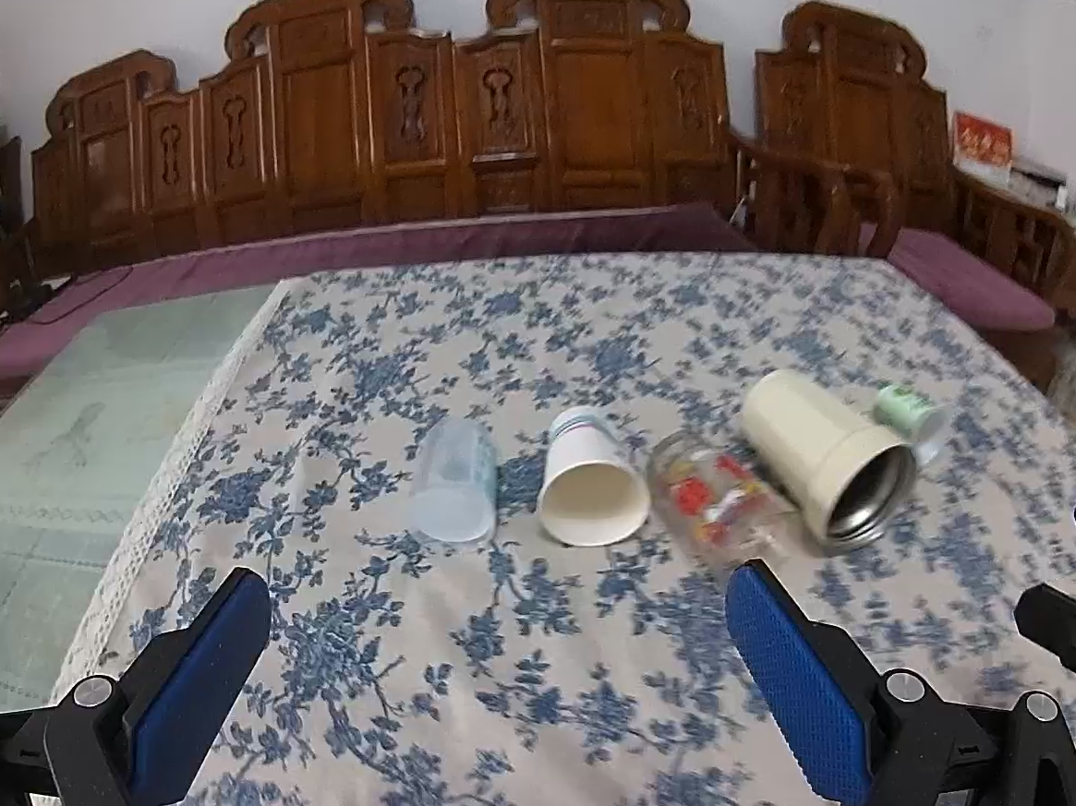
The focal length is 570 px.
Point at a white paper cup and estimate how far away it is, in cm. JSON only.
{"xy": [591, 479], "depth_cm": 35.0}
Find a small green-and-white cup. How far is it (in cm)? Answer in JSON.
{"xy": [911, 415], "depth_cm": 38.0}
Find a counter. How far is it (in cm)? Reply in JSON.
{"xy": [501, 751], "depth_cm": 25.7}
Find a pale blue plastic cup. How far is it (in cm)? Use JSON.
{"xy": [454, 479], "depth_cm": 36.8}
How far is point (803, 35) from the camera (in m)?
1.146
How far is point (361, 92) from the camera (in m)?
1.250
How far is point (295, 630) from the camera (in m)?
0.324
